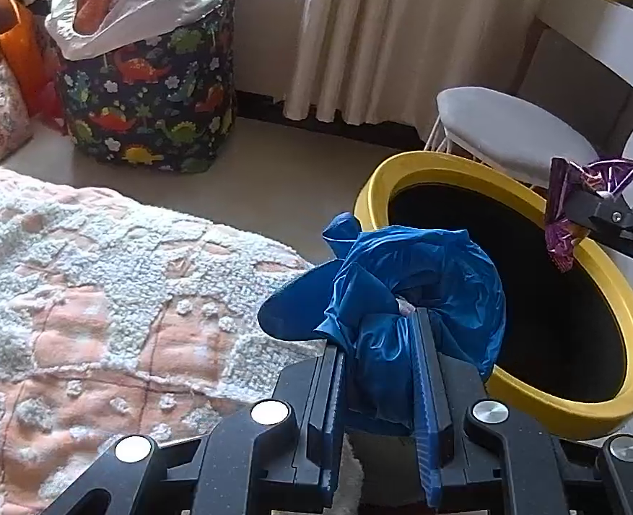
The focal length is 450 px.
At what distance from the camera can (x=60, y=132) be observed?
4.185 ft

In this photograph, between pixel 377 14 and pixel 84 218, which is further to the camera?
pixel 377 14

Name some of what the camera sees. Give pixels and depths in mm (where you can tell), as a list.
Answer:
- bed (86,284): 269 mm
- yellow-rimmed bin (574,404): 207 mm
- crumpled blue bag (411,299)

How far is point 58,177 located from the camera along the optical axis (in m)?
1.122

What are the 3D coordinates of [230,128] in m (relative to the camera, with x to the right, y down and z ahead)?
(-0.276, -0.399, 1.337)

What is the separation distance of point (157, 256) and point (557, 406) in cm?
26.6

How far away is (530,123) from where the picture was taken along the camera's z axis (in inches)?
30.75

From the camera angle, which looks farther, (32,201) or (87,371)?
(32,201)

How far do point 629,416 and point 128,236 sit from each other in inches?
14.12

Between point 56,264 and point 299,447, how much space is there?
0.269 meters

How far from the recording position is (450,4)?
3.473 ft

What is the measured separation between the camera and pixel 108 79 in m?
0.950

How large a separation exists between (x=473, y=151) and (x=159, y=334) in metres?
0.621

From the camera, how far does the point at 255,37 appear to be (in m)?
1.252

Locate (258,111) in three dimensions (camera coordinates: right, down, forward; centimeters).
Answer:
(-20.1, -48.3, 142.7)

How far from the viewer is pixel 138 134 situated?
1078mm

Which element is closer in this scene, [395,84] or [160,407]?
[160,407]

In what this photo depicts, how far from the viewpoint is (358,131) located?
143.0cm
